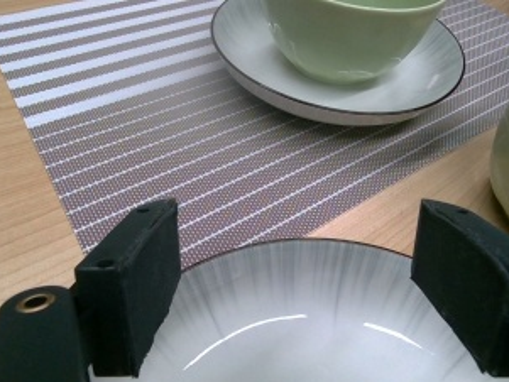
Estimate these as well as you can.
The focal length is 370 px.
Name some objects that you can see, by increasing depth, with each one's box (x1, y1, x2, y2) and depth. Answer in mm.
- light green bowl: [264, 0, 445, 85], 217 mm
- white plate: [211, 0, 465, 125], 284 mm

